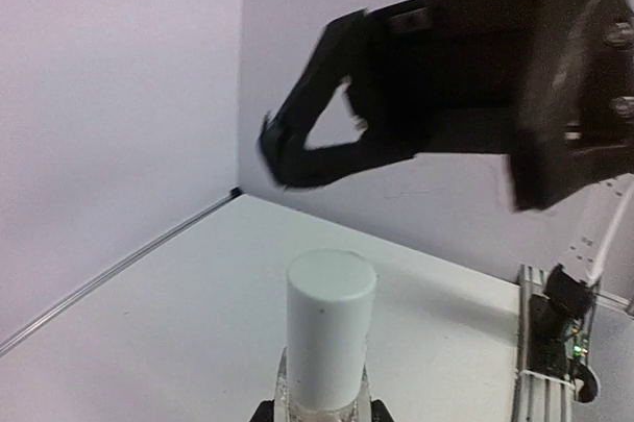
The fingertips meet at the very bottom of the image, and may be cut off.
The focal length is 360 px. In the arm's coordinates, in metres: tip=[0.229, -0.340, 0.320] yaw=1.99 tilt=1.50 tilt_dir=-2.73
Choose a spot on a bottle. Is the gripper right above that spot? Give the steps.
Bottle: at (324, 406)
Spot straight below the gripper: (326, 412)
Gap right in the picture ~ -0.003 m
Gap up in the picture ~ -0.013 m
Picture right, in the arm's axes = (cos(yaw), sin(yaw)) = (cos(1.99), sin(1.99)) = (-0.407, 0.913)
Picture up, in the arm's axes = (-sin(yaw), cos(yaw)) = (-0.913, -0.407)
Move = gap right * picture right + gap up * picture up = -0.003 * (-0.407, 0.913) + (-0.013) * (-0.913, -0.407) = (0.013, 0.003) m
Goal = tip + move = (0.229, -0.340) + (0.013, 0.003) = (0.242, -0.337) m
Length of the move = sqrt(0.013**2 + 0.003**2) = 0.013 m
Lined up (within 0.02 m)? 0.013 < 0.02, so yes
